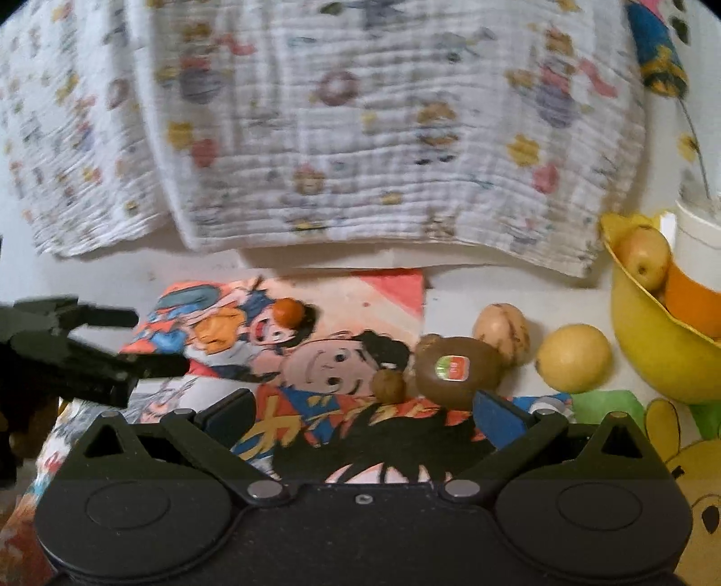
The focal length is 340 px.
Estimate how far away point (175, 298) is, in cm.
41.7
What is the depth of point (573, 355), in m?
0.21
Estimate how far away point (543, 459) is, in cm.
6.6
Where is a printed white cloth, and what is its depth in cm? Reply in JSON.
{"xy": [361, 135], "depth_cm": 26.2}
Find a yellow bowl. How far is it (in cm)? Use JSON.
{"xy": [649, 356], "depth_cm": 19.1}
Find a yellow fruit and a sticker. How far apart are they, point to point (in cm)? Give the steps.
Yellow fruit: pixel (573, 357), depth ≈ 21.2 cm
Sticker: pixel (455, 370), depth ≈ 22.1 cm
Offset in the image plane ≈ 9.2 cm
Depth offset = 22.1 − 21.2 = 0.9 cm
Distance = √(offset in the image plane² + depth offset²) = √(9.2² + 0.9²) = 9.2 cm
